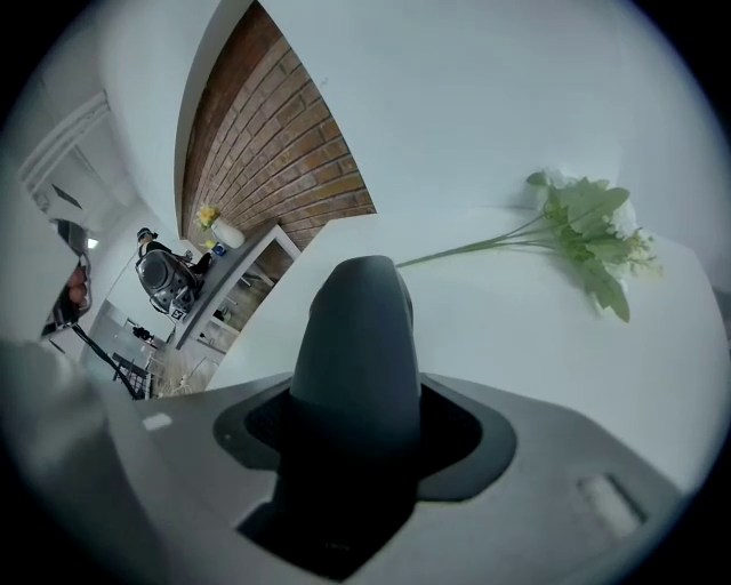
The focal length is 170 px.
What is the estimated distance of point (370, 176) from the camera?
0.28 m

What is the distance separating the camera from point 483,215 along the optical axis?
0.720 feet

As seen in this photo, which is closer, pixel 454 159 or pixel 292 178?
pixel 454 159

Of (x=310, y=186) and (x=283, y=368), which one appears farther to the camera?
(x=310, y=186)

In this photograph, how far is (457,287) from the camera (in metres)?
0.17

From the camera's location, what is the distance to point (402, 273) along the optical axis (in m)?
0.22

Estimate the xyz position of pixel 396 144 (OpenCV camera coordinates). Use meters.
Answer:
(0.053, -0.221, 0.213)

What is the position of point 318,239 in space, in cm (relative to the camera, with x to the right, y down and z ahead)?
(-10.4, -12.2, 39.7)

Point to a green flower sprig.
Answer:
(588, 227)

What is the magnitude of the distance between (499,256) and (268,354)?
1.109 feet

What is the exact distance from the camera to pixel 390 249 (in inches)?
10.23

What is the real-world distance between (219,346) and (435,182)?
266.6 cm

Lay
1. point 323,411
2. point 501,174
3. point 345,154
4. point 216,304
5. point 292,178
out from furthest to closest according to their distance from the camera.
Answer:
point 216,304 > point 292,178 > point 345,154 > point 501,174 > point 323,411

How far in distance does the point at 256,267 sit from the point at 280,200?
132.5cm

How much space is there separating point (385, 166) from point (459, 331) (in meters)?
0.27

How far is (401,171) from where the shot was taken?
24.8 cm

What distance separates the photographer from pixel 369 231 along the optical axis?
12.62 inches

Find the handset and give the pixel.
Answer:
(352,342)

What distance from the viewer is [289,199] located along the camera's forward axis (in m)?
0.70
